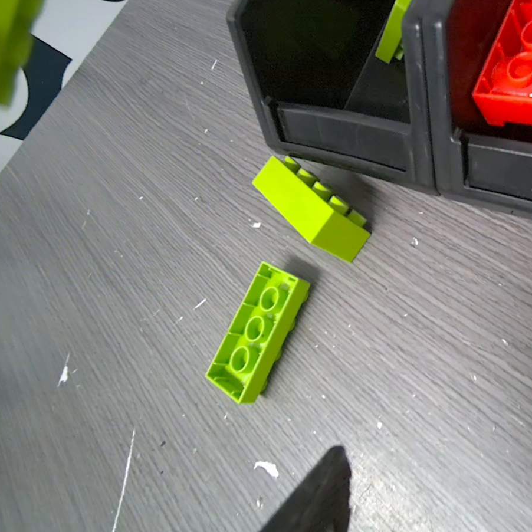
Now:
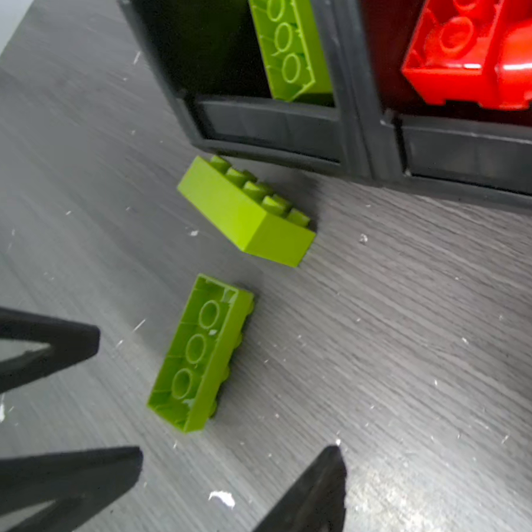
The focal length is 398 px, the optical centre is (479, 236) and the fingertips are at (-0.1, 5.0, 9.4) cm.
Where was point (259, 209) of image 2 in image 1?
[326, 207]
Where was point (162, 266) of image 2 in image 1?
[224, 253]
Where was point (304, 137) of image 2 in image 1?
[373, 147]
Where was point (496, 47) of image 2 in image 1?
out of view
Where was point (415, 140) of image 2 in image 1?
[477, 156]
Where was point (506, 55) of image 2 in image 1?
out of view
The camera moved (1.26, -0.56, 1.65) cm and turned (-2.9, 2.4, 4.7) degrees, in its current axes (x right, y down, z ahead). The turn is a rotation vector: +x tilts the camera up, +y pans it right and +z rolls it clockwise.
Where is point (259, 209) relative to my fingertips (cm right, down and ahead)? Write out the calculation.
Match in image 1: (326, 207)
Lens distortion: small
Without the rotation = (326, 207) rotated by (2.9, -2.4, -4.7) degrees = (303, 200)
Disparity in x = 303 − 259 = 44 px
Pixels from centre = 303 − 479 = -176 px
Depth = (focal length × move right − pixels from centre × move ahead) ÷ disparity = (398 × 1.26 − (-176) × 1.65) ÷ 44 = (501.48 − (-290.4)) ÷ 44 = 791.88 ÷ 44 = 18.0 cm
Right of the camera = (x − centre x) × depth ÷ focal length = (259 − 479) × 18.0 ÷ 398 = -9.9 cm
Down from the camera = (y − centre y) × depth ÷ focal length = (209 − 236) × 18.0 ÷ 398 = -1.2 cm
From the fingertips = (right, down, depth) − fingertips = (-9.9, -1.2, 18.0) − (-0.1, 5.0, 9.4) = (-9.8, -6.2, 8.6) cm
Would the fingertips close on that exact spot? no
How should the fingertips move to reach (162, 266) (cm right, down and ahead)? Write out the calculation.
Match in image 1: (224, 253)
Lens distortion: small
Without the rotation = (224, 253) rotated by (2.9, -2.4, -4.7) degrees = (202, 255)
Disparity in x = 202 − 162 = 40 px
Pixels from centre = 202 − 479 = -277 px
Depth = (focal length × move right − pixels from centre × move ahead) ÷ disparity = (398 × 1.26 − (-277) × 1.65) ÷ 40 = (501.48 − (-457.05)) ÷ 40 = 958.53 ÷ 40 = 24.0 cm
Right of the camera = (x − centre x) × depth ÷ focal length = (162 − 479) × 24.0 ÷ 398 = -19.1 cm
Down from the camera = (y − centre y) × depth ÷ focal length = (266 − 236) × 24.0 ÷ 398 = 1.8 cm
From the fingertips = (right, down, depth) − fingertips = (-19.1, 1.8, 24.0) − (-0.1, 5.0, 9.4) = (-19.0, -3.2, 14.6) cm
Would the fingertips close on that exact spot? no
